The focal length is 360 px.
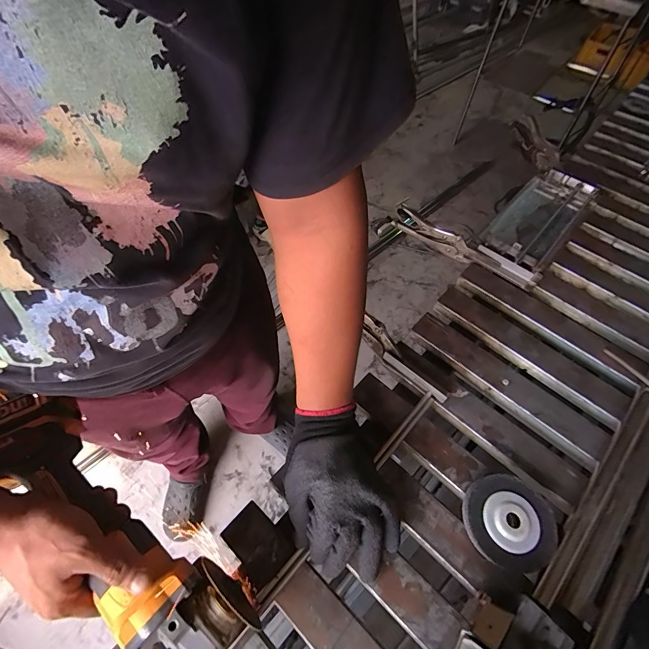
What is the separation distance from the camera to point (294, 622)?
36.5 centimetres

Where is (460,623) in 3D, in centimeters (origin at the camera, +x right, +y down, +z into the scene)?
(13.9, 30.5, 36.4)

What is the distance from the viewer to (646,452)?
1.513 ft

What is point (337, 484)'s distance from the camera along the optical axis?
36.9 cm

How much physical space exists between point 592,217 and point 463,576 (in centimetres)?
71.0

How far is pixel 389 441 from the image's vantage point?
1.486ft

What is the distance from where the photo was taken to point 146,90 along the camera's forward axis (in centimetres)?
17.4

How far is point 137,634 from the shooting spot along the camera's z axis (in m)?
0.30

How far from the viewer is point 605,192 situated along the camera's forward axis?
2.471 feet

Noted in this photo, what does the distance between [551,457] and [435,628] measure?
243 millimetres

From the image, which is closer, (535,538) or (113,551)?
(113,551)

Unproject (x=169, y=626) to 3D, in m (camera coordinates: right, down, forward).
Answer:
(-0.134, 0.261, 0.309)

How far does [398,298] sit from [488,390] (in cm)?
118.4

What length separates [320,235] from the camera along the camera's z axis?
0.31 metres

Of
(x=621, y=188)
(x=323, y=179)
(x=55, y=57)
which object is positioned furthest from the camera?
(x=621, y=188)

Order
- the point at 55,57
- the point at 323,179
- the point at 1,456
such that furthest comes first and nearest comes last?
the point at 1,456 → the point at 323,179 → the point at 55,57

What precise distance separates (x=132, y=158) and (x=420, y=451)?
0.43 metres

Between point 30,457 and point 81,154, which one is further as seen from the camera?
point 30,457

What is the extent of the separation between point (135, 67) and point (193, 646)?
425 mm

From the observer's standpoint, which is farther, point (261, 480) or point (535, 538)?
point (261, 480)

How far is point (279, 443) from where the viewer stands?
126.2 centimetres

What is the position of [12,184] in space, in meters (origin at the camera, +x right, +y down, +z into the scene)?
(-0.176, -0.079, 0.201)

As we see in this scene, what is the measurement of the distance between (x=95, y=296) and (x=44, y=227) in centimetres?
6.5
